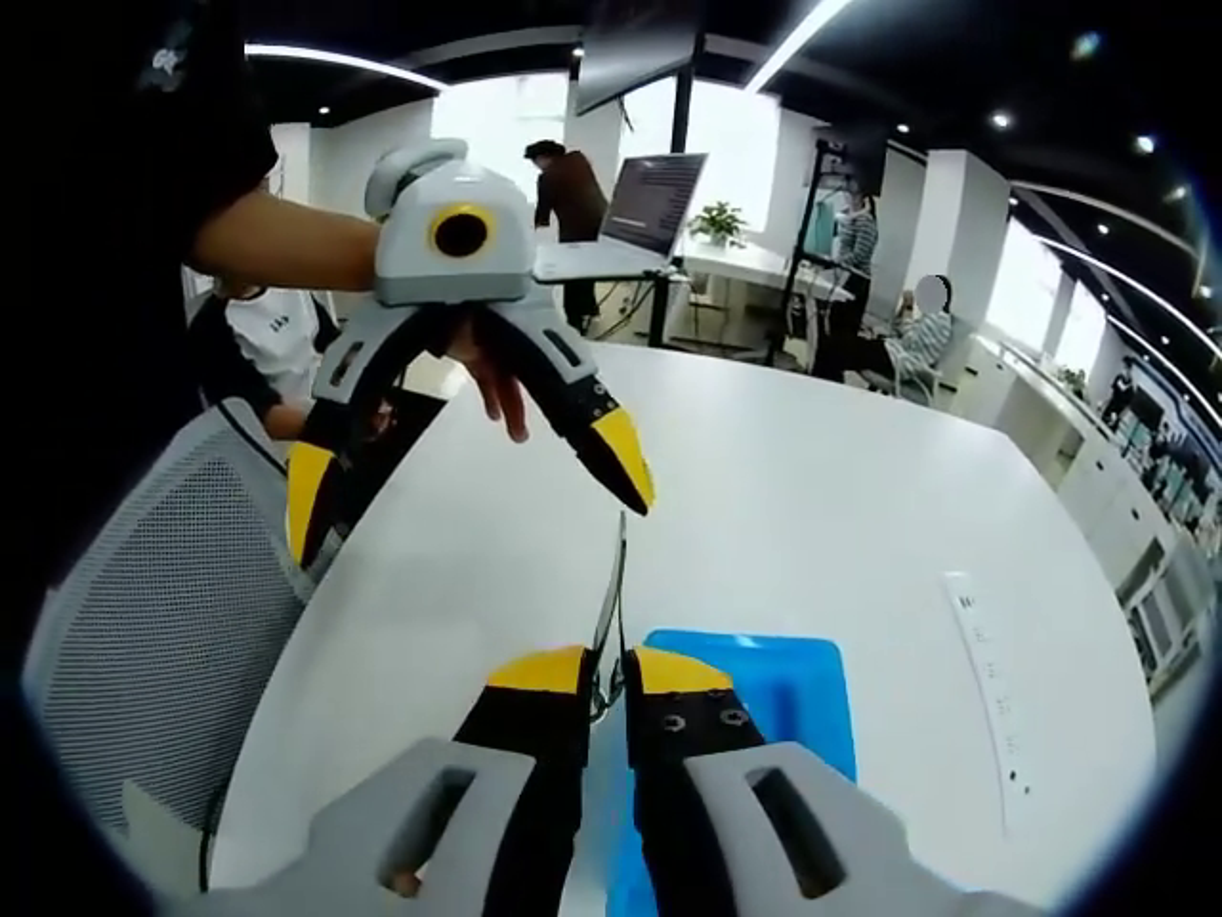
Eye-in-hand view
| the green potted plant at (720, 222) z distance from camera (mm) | 2512 |
